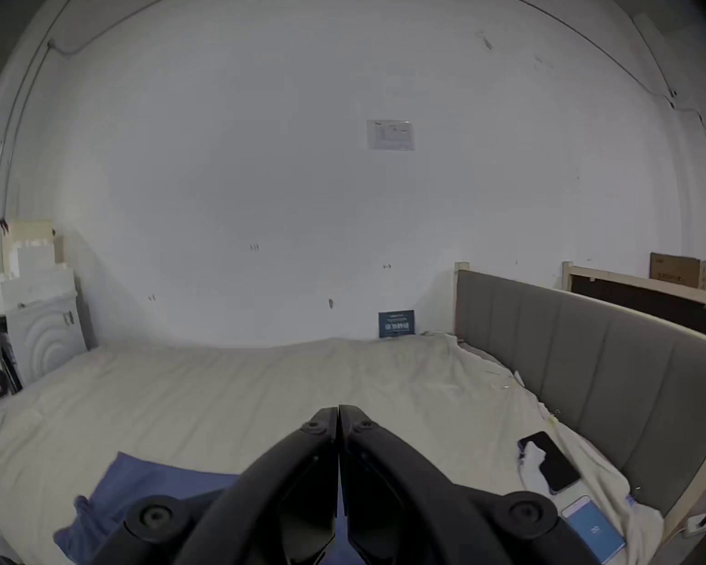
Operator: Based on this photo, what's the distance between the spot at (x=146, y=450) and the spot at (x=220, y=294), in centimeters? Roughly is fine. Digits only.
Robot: 84
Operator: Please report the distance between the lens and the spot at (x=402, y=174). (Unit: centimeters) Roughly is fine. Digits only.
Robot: 114
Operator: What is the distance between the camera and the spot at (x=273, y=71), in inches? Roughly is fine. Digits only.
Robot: 40
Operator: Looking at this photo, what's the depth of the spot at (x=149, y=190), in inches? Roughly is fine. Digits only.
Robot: 41
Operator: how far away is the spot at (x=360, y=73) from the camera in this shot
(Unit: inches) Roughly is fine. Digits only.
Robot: 41
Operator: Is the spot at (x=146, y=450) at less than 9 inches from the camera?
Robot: no
